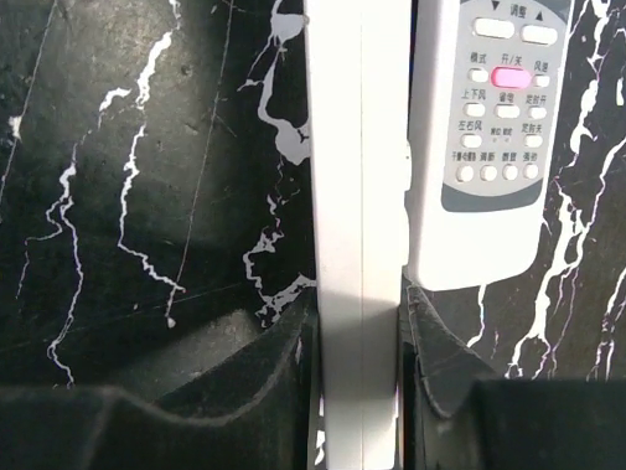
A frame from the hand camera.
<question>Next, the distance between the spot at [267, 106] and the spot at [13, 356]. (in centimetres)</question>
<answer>approximately 9 centimeters</answer>
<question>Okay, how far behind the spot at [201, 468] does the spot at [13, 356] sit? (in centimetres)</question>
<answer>approximately 8 centimeters</answer>
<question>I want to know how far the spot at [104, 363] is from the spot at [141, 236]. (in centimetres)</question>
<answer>approximately 3 centimeters</answer>
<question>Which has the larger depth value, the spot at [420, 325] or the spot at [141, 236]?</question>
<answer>the spot at [141, 236]</answer>
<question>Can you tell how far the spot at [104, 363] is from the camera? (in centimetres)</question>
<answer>approximately 15 centimeters</answer>
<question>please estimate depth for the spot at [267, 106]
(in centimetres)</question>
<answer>approximately 15 centimeters</answer>
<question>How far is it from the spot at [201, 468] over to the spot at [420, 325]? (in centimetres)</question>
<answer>approximately 7 centimeters</answer>
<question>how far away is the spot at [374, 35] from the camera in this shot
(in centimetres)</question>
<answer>approximately 9 centimeters</answer>
